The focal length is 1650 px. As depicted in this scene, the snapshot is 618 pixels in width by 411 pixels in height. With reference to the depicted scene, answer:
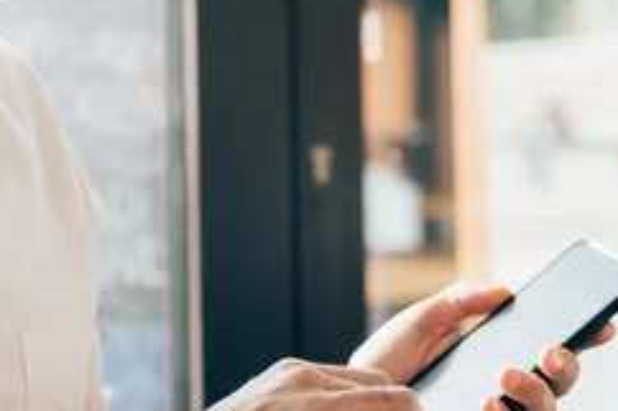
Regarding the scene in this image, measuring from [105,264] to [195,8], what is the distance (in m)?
0.31

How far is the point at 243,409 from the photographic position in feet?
3.46

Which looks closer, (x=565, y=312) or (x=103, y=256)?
(x=565, y=312)

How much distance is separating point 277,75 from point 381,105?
15 cm

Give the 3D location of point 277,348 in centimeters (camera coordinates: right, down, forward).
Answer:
(-4, 16, 189)

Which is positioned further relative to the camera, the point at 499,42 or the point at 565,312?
the point at 499,42

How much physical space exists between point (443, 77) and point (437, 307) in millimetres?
705

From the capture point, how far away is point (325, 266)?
192 centimetres

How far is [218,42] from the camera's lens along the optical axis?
1.87 meters

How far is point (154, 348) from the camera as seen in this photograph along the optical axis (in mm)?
1925

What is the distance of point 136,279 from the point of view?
1914 millimetres

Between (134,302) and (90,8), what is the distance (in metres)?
0.34

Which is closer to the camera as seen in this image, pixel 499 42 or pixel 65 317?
pixel 65 317

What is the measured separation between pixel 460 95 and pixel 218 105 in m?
0.33

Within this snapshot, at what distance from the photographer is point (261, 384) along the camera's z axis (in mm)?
1087

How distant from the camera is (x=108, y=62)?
1.89m

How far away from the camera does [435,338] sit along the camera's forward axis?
53.5 inches

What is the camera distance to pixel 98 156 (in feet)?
6.22

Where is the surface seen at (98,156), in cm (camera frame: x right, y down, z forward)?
(-24, -6, 190)

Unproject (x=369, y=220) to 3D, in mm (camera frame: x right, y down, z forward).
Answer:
(71, 18, 1960)

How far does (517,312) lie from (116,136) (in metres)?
0.73
